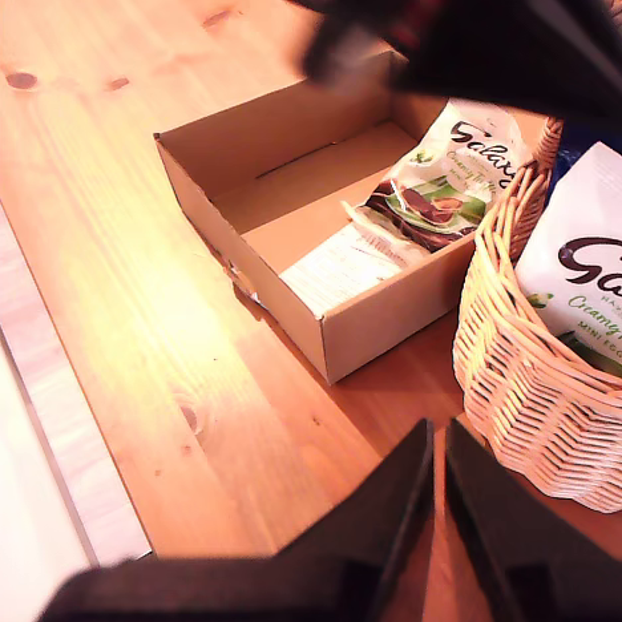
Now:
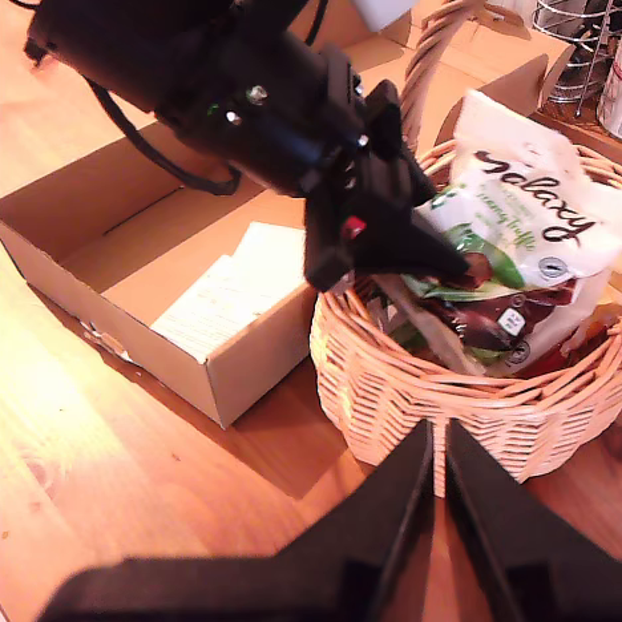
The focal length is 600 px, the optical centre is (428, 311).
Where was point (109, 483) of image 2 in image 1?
[254, 437]
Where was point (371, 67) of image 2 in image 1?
hidden
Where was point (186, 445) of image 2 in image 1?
[326, 411]
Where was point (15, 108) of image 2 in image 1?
[185, 59]
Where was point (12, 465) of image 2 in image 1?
[167, 407]
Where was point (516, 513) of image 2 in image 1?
on the gripper
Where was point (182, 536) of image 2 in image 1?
[318, 501]
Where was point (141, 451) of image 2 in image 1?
[284, 410]
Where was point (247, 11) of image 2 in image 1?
out of view
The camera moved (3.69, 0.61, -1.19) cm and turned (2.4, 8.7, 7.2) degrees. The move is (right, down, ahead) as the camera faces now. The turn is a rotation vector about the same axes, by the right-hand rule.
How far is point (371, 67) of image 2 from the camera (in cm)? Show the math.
Same point in image 1: hidden, so can't triangulate
Depth ≈ 56.1 cm
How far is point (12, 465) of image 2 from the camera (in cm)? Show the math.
Same point in image 1: (167, 407)
Lens distortion: small
Without the rotation = (167, 407) rotated by (-2.4, -8.7, -7.2) degrees = (65, 483)
Shift in x = 65 − 12 = 53 px
Pixels from centre = 65 − 428 = -363 px
Depth = (focal length × move right − pixels from centre × move ahead) ÷ shift = (600 × 3.69 − (-363) × (-1.19)) ÷ 53 = (2214 − 431.97) ÷ 53 = 1782.03 ÷ 53 = 33.6 cm
